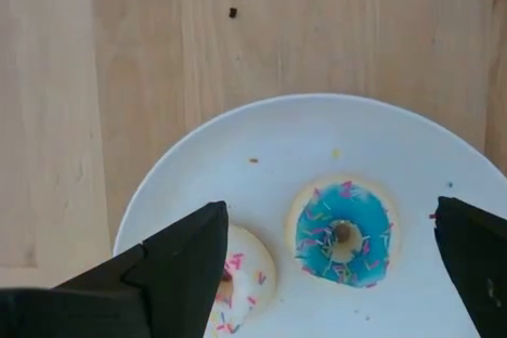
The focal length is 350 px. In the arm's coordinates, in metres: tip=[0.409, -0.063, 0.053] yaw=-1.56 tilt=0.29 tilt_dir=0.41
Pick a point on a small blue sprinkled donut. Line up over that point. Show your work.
Small blue sprinkled donut: at (340, 231)
Where the gripper would land: (331, 187)
Error right in the picture ≈ 0.004 m
Error up in the picture ≈ -0.021 m
Picture right, in the arm's axes = (cos(yaw), sin(yaw)) = (cos(-1.56), sin(-1.56)) = (0.011, -1.000)
Picture up, in the arm's axes = (-sin(yaw), cos(yaw)) = (1.000, 0.011)
Move = error right * picture right + error up * picture up = 0.004 * (0.011, -1.000) + (-0.021) * (1.000, 0.011) = (-0.021, -0.004) m
New position = tip + move = (0.409, -0.063) + (-0.021, -0.004) = (0.388, -0.067) m
Length of the move = sqrt((-0.021)^2 + (-0.004)^2) = 0.021 m
Already lined up (within 0.02 m)? 0.021 >= 0.02, so no
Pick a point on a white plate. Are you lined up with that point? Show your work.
White plate: at (313, 135)
Where the gripper would land: (331, 187)
Error right in the picture ≈ -0.009 m
Error up in the picture ≈ 0.020 m
Picture right, in the arm's axes = (cos(yaw), sin(yaw)) = (cos(-1.56), sin(-1.56)) = (0.011, -1.000)
Picture up, in the arm's axes = (-sin(yaw), cos(yaw)) = (1.000, 0.011)
Move = error right * picture right + error up * picture up = -0.009 * (0.011, -1.000) + 0.020 * (1.000, 0.011) = (0.020, 0.009) m
New position = tip + move = (0.409, -0.063) + (0.020, 0.009) = (0.429, -0.054) m
Length of the move = sqrt(0.020^2 + 0.009^2) = 0.022 m
Lined up (within 0.02 m)? 0.022 >= 0.02, so no
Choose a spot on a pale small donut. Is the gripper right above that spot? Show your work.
Pale small donut: at (246, 293)
Where the gripper would land: (331, 187)
Error right in the picture ≈ -0.037 m
Error up in the picture ≈ -0.049 m
Picture right, in the arm's axes = (cos(yaw), sin(yaw)) = (cos(-1.56), sin(-1.56)) = (0.011, -1.000)
Picture up, in the arm's axes = (-sin(yaw), cos(yaw)) = (1.000, 0.011)
Move = error right * picture right + error up * picture up = -0.037 * (0.011, -1.000) + (-0.049) * (1.000, 0.011) = (-0.049, 0.036) m
New position = tip + move = (0.409, -0.063) + (-0.049, 0.036) = (0.360, -0.027) m
Length of the move = sqrt((-0.049)^2 + 0.036^2) = 0.061 m
Lined up (within 0.02 m)? 0.061 >= 0.02, so no
